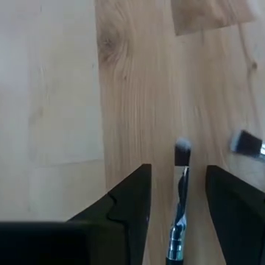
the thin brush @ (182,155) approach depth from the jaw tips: 5 mm
